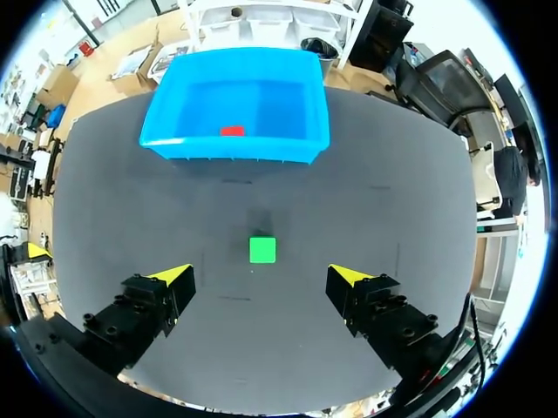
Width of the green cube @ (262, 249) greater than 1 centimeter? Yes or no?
yes

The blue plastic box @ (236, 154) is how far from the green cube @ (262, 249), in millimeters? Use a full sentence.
The distance of the green cube @ (262, 249) from the blue plastic box @ (236, 154) is about 121 millimeters.

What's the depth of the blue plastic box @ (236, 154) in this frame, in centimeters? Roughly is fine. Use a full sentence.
The blue plastic box @ (236, 154) has a depth from the camera of 23 centimeters.

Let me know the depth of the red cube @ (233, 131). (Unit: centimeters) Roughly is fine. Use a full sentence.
The red cube @ (233, 131) sits 22 centimeters from the camera.

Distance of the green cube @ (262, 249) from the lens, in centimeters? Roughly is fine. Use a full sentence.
The camera sees the green cube @ (262, 249) at a depth of 20 centimeters.

